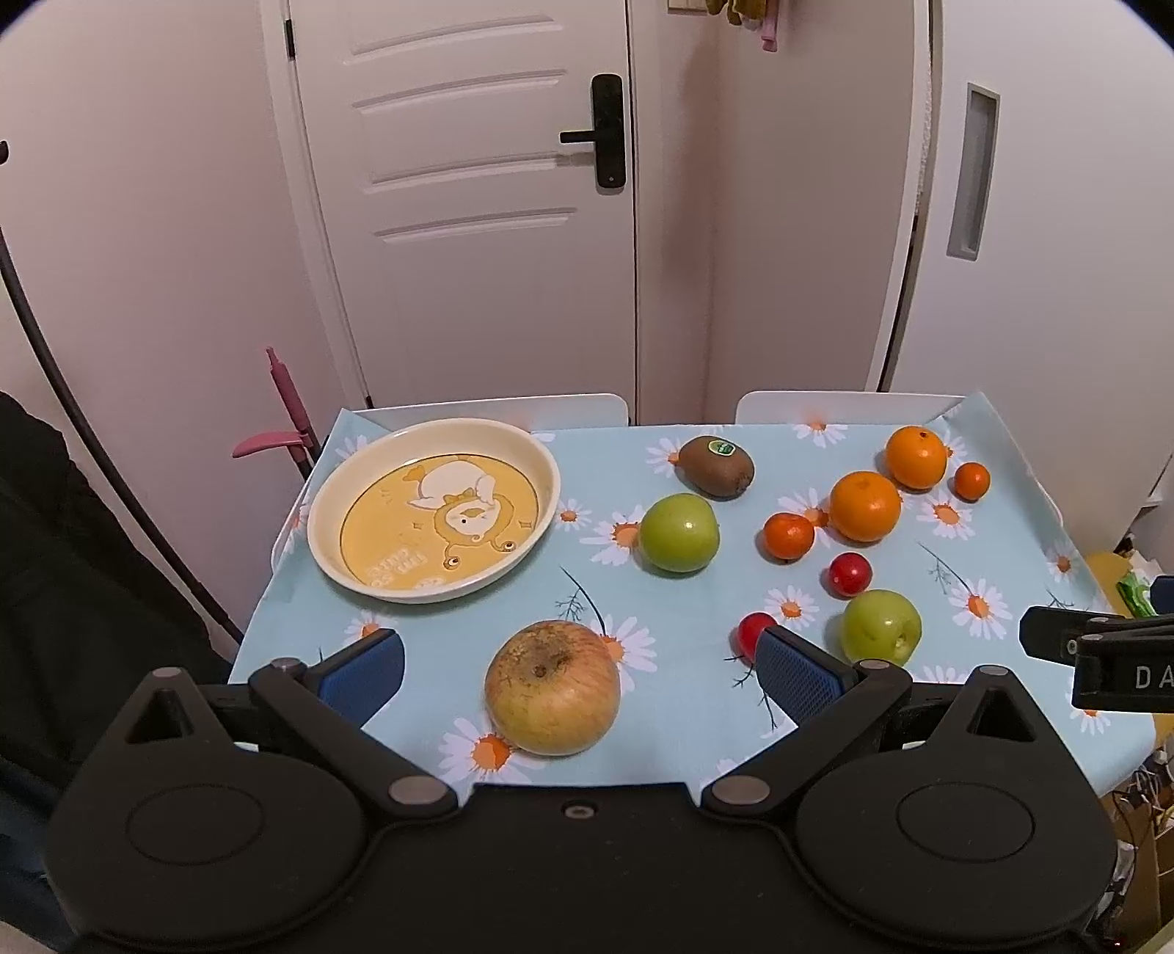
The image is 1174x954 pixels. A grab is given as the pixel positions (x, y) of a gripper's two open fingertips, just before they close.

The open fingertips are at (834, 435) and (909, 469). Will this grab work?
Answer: No

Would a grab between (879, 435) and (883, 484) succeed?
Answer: No

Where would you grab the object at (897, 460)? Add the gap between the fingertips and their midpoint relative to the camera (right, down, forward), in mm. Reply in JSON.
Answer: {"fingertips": [[875, 454], [949, 473]], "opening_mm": 78, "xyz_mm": [306, -41, 432]}

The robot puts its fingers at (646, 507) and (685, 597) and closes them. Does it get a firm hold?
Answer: Yes

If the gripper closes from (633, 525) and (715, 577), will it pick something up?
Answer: Yes

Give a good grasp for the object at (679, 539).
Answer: [[624, 541], [732, 553]]

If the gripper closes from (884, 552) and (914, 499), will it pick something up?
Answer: No

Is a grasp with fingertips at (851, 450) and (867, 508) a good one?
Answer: No

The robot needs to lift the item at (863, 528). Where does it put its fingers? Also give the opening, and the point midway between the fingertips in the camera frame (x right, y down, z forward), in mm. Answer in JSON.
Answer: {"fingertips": [[817, 503], [903, 531]], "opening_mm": 76, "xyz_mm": [222, 7, 392]}

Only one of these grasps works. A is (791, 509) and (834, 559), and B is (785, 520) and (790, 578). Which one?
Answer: B

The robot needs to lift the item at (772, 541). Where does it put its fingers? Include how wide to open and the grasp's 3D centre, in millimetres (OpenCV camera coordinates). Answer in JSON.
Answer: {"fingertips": [[745, 548], [825, 546]], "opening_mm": 64, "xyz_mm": [153, 29, 385]}

